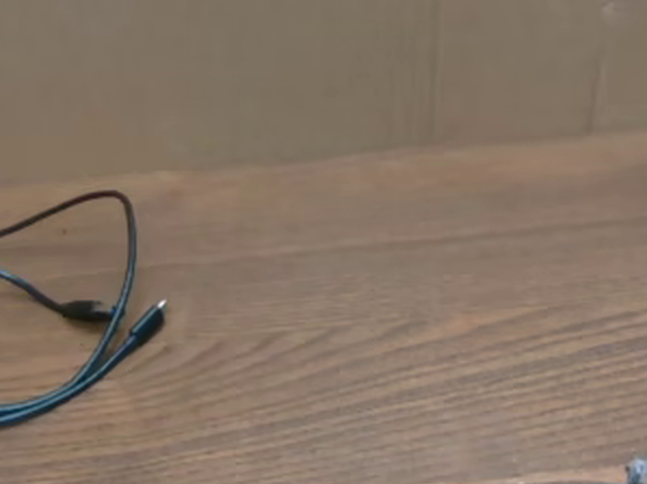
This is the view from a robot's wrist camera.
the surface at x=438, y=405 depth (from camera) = 34.7 centimeters
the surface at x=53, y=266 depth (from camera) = 48.2 centimeters
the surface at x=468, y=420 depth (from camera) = 33.8 centimeters
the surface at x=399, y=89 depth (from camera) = 60.2 centimeters
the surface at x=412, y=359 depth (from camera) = 37.8 centimeters
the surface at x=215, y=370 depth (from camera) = 37.6 centimeters
